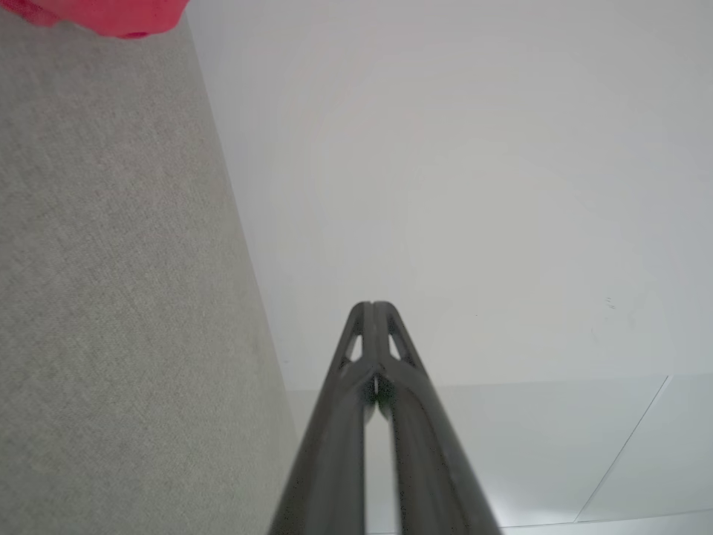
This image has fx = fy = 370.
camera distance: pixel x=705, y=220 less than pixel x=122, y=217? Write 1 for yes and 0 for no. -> 0
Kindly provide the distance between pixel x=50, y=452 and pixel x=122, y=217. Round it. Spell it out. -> twelve centimetres
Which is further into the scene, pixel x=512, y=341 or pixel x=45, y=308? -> pixel x=512, y=341
